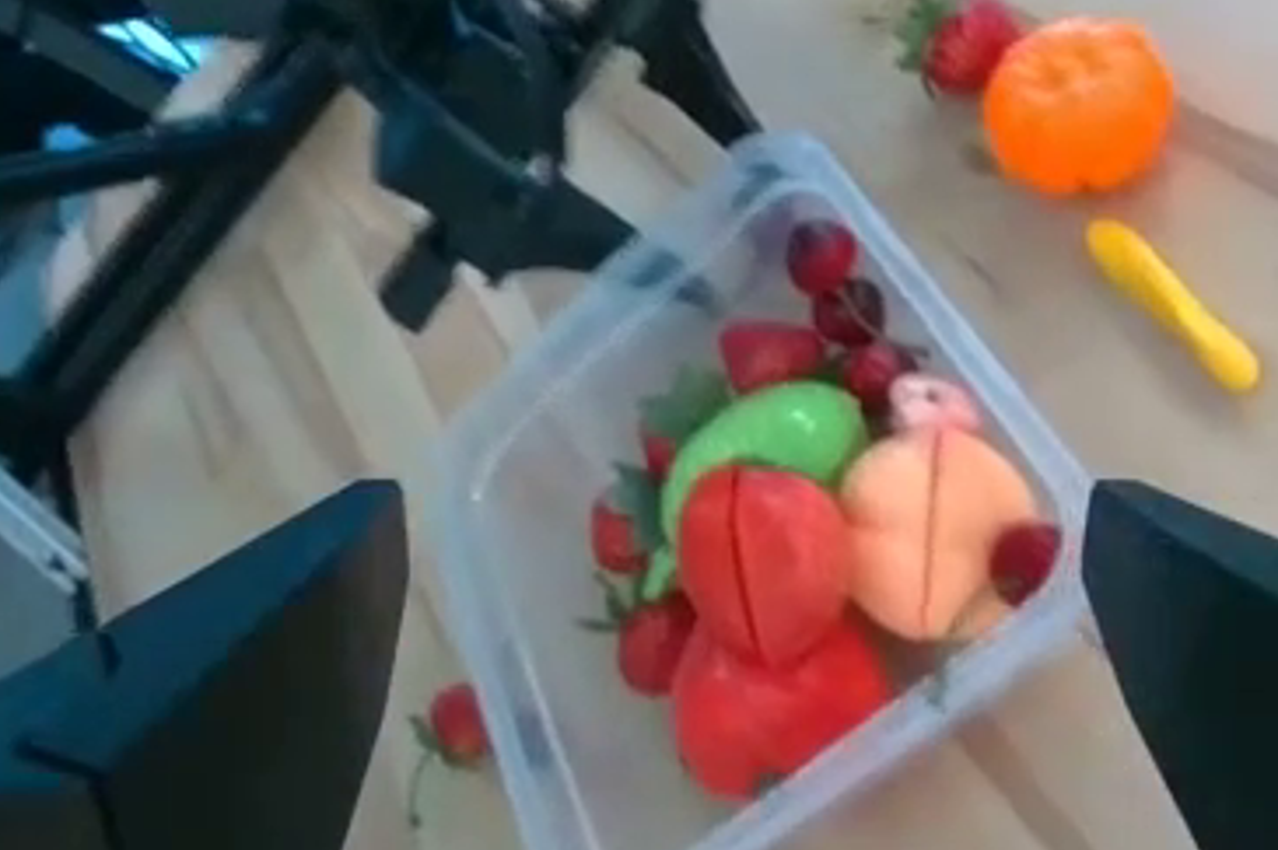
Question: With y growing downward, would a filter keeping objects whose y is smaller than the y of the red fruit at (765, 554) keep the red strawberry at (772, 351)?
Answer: Yes

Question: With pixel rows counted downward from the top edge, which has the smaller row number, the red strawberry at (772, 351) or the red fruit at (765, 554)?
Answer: The red strawberry

